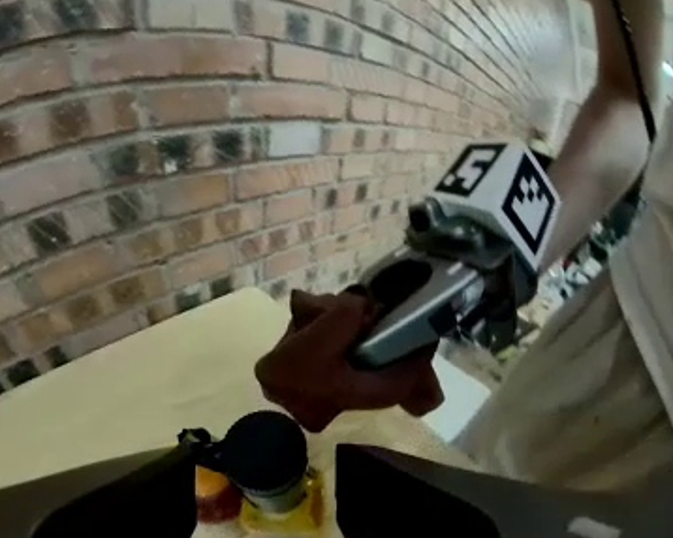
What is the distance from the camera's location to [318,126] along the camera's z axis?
0.494 m

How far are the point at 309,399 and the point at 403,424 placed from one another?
0.672 ft

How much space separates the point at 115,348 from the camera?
33.1 cm

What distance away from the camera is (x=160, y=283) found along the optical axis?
0.379 metres

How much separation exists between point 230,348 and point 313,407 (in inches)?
9.40

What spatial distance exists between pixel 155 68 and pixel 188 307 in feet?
1.184

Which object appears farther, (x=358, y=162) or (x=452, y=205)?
(x=358, y=162)

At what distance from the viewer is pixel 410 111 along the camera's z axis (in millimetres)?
692

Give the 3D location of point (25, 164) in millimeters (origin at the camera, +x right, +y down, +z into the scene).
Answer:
(-315, -131, 185)

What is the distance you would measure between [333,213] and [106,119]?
46.8 cm

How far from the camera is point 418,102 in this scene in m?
0.695

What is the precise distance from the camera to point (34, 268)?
0.222m

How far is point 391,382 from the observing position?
18.6cm

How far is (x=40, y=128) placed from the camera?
0.186 m

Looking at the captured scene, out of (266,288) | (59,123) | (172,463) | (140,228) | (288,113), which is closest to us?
(172,463)

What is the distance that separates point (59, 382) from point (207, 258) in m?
0.303

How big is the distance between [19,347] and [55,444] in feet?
0.498

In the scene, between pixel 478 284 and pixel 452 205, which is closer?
pixel 478 284

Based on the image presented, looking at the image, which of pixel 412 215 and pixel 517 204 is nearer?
pixel 517 204

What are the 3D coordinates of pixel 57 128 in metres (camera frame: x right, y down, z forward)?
(-0.281, -0.168, 0.201)

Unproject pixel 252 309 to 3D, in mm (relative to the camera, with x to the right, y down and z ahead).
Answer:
(-142, 68, 468)

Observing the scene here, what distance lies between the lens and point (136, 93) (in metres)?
0.255

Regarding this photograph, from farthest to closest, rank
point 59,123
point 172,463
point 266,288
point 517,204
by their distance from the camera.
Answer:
point 266,288
point 59,123
point 517,204
point 172,463
